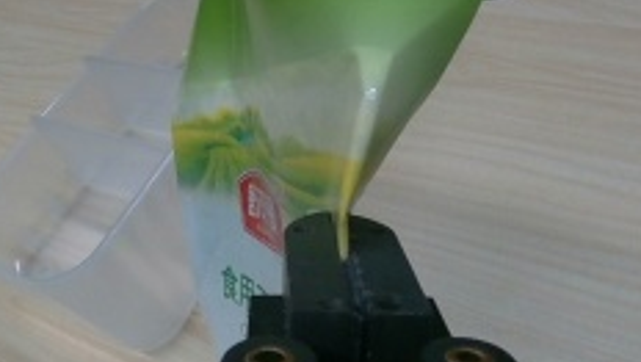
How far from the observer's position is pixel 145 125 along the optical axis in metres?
0.39

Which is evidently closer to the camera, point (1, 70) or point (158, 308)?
point (158, 308)

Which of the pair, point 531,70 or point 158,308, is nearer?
point 158,308

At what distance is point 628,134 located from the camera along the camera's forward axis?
1.037 ft

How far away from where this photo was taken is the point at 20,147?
334 mm

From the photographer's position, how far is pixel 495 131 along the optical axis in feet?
1.10

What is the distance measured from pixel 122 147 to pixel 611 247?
0.26m

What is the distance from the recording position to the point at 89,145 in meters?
0.35

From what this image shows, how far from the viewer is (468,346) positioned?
0.07 metres

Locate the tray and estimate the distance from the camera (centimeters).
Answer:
(89, 203), 36.6 centimeters

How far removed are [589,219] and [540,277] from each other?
39mm

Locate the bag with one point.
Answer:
(305, 103)

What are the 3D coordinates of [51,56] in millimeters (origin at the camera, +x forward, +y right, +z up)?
(485, -221, 101)

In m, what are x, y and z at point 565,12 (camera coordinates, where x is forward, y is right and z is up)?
(0.386, 0.149, 0.102)

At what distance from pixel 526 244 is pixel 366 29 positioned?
0.700 feet

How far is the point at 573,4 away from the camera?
389 millimetres

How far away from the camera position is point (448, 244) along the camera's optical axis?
0.30 m

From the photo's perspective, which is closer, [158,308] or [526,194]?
[158,308]

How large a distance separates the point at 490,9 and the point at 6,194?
0.32 meters
